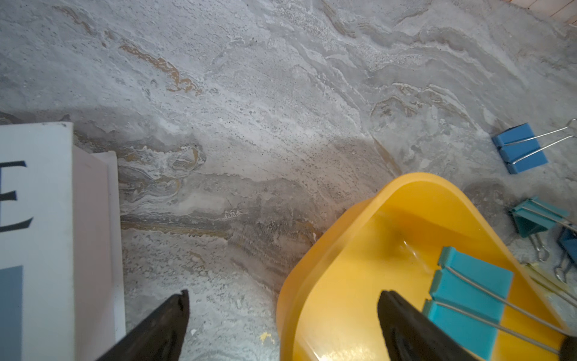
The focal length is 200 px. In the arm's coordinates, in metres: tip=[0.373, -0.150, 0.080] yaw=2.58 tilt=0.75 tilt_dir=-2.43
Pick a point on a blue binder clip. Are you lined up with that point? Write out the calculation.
Blue binder clip: at (520, 149)
Spot straight below the gripper: (263, 272)
Gap right in the image: about 0.301 m
Gap up in the image: about 0.117 m
Image right, in the arm's axes = (cos(yaw), sin(yaw)) = (cos(2.58), sin(2.58)) = (-0.846, 0.533)
Image up, in the arm's axes = (-sin(yaw), cos(yaw)) = (-0.533, -0.846)
Move = gap right * image right + gap up * image up = 0.301 * (-0.846, 0.533) + 0.117 * (-0.533, -0.846) = (-0.317, 0.061) m
New position = tip + move = (0.373, -0.150) + (-0.317, 0.061) = (0.056, -0.089) m
Length of the move = sqrt((-0.317)^2 + 0.061^2) = 0.323 m
Lined up (within 0.02 m)? 0.323 >= 0.02, so no
